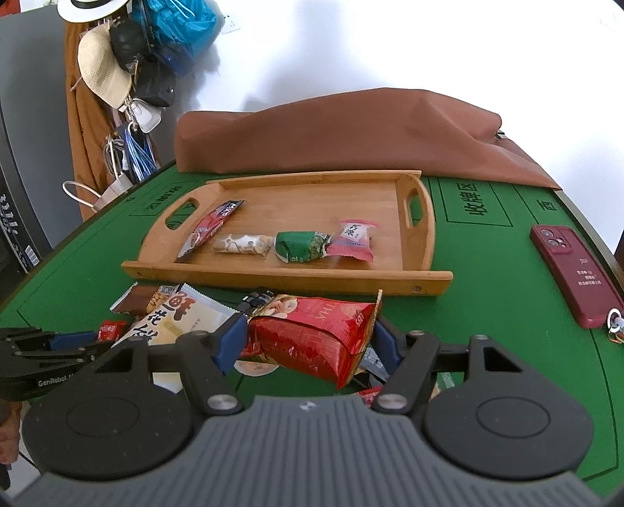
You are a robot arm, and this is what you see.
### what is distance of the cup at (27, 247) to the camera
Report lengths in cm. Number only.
no cup visible

### What is the depth value of the spot at (180, 146)? Report lengths in cm. Number only.
63.8

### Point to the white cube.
not in frame

